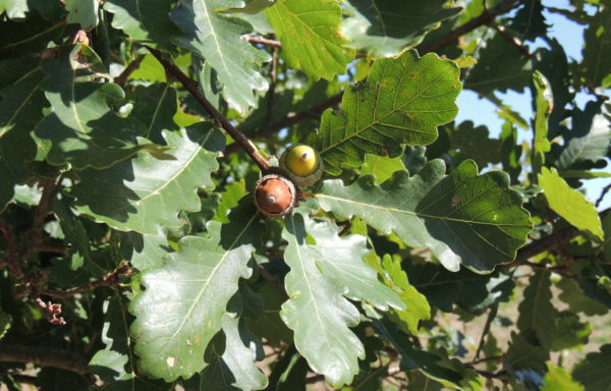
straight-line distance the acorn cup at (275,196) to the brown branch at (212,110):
4 centimetres
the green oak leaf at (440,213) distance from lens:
37 centimetres
